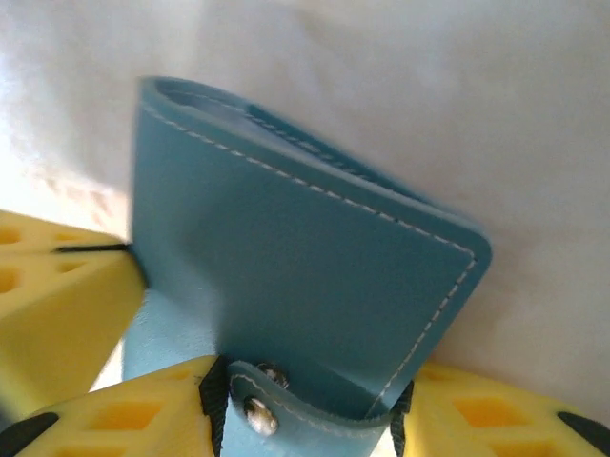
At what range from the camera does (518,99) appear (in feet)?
0.20

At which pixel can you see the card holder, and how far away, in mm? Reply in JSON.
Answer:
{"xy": [305, 257], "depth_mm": 67}

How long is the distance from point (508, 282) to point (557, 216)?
1.5 centimetres

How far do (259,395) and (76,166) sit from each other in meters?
0.12

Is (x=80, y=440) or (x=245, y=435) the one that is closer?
(x=80, y=440)

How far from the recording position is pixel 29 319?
6.5 centimetres

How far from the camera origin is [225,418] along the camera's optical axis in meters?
0.10

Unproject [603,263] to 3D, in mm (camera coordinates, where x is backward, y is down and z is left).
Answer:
(-62, 5, -50)

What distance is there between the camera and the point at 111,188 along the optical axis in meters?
0.14

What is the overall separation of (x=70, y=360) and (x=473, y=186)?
8.6cm

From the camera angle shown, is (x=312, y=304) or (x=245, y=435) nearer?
(x=312, y=304)

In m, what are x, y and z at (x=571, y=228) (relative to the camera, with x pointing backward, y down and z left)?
(-0.063, -0.001, -0.045)

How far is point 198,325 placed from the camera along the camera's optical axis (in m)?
0.09

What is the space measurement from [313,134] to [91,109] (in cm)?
8.9

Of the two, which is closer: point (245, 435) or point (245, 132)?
point (245, 132)

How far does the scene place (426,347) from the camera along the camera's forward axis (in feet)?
0.22

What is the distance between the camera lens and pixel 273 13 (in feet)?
0.26

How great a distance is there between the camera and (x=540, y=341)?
72 mm
